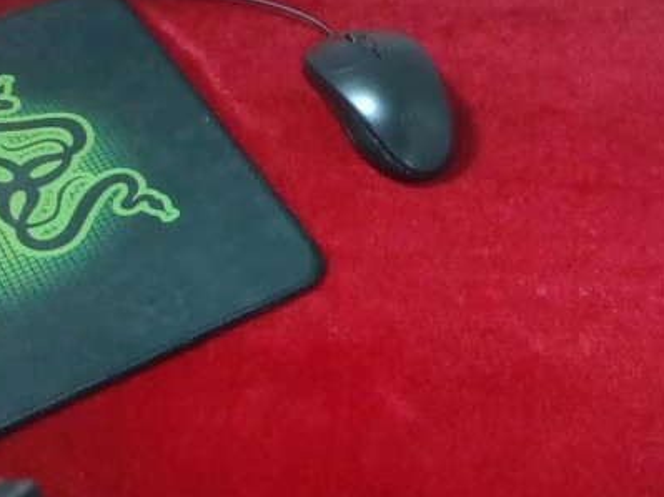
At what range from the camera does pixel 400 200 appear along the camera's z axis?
0.499 meters

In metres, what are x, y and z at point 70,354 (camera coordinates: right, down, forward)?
(-0.113, 0.046, 0.450)

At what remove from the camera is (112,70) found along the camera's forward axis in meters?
0.578

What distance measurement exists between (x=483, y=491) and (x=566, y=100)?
239 mm

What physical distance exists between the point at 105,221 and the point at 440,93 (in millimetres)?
176

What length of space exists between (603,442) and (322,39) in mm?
297

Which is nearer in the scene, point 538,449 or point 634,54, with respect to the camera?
point 538,449

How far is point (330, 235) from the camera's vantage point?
19.21 inches

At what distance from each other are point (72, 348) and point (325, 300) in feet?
0.366

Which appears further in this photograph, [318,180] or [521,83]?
[521,83]

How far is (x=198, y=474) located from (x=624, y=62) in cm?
32.7

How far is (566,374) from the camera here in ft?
1.393

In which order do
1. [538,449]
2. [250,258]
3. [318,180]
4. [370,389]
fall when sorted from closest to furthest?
1. [538,449]
2. [370,389]
3. [250,258]
4. [318,180]

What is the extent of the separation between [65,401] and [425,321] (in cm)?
15.6

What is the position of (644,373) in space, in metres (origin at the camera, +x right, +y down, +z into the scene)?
(0.133, 0.053, 0.422)

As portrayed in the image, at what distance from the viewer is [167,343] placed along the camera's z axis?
45.0 centimetres

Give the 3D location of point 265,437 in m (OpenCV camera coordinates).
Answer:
(-0.027, 0.078, 0.417)

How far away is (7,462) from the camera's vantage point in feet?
1.375

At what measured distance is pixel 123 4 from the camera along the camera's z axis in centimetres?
61.9

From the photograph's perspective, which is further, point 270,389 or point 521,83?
point 521,83

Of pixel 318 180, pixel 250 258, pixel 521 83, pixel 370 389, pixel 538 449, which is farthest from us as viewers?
pixel 521 83

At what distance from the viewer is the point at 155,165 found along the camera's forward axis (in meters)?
0.525

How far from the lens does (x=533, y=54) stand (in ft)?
1.864
